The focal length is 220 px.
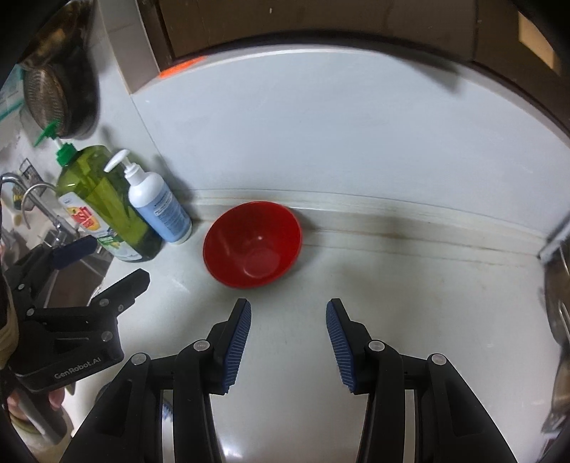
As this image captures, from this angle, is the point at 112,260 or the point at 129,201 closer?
the point at 129,201

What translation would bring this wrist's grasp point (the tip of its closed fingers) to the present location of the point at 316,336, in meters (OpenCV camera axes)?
(0.031, 0.069, 0.107)

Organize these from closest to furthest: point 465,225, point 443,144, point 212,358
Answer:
point 212,358
point 443,144
point 465,225

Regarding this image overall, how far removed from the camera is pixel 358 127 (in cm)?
18.4

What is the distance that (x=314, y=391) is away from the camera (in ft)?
0.662

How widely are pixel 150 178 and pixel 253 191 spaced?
0.473 feet

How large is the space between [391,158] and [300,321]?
8.33 inches

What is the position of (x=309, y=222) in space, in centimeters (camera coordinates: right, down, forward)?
(2.9, -3.1, 30.5)

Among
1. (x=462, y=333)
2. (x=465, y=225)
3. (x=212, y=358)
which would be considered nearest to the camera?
(x=212, y=358)

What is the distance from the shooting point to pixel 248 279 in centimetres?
27.0

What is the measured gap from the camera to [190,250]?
0.321 m

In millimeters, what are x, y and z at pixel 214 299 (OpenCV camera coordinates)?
(-98, 73, 274)

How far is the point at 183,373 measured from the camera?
0.058 m

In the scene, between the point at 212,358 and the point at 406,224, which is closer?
the point at 212,358

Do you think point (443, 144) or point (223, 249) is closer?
point (443, 144)

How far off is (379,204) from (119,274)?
44.6 centimetres

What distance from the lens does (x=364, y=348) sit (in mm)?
74

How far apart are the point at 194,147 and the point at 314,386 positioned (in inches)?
12.44

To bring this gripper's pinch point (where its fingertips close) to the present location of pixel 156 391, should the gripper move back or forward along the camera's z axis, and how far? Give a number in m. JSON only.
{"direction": "back", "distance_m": 0.074}

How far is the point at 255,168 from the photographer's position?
10.12 inches

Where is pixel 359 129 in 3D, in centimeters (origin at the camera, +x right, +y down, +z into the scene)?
(6.9, -11.3, 18.5)

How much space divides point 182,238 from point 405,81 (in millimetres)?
354

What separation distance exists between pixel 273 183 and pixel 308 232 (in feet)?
0.283

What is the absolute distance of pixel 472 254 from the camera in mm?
257

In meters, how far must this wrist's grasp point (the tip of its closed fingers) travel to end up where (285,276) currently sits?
0.152

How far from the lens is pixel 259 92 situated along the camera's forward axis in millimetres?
170

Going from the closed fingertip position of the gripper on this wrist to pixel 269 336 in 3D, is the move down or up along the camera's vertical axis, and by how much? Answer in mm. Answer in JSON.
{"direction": "down", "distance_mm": 71}
